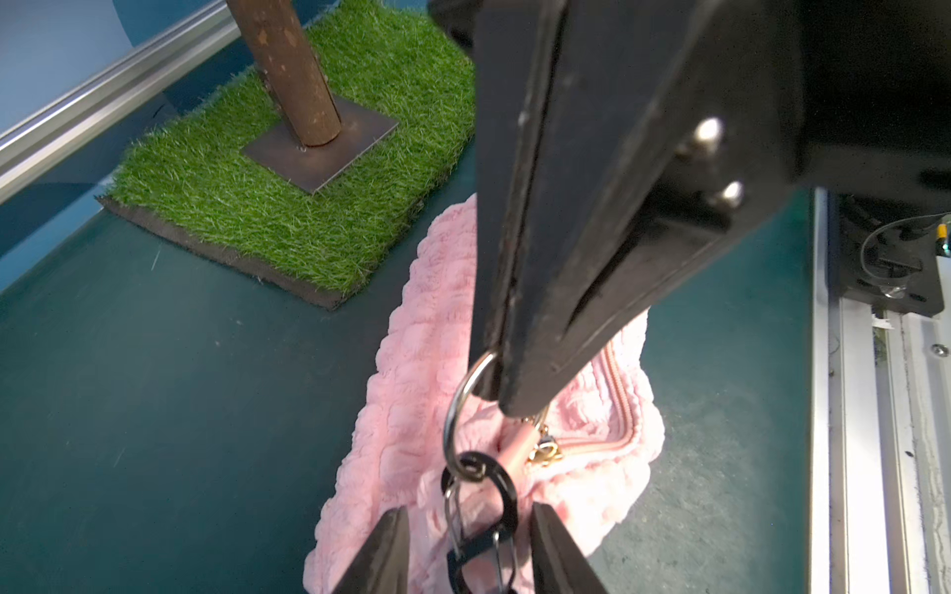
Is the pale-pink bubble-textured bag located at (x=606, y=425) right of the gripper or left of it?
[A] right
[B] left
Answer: A
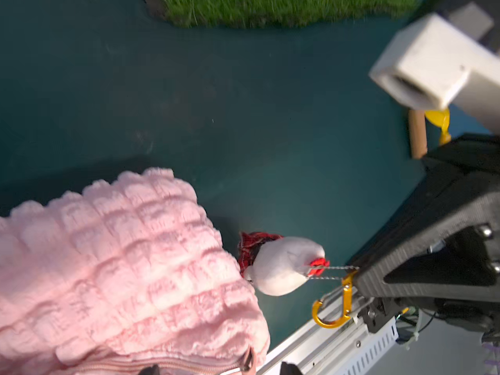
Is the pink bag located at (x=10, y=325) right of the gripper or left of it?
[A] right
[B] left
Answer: B
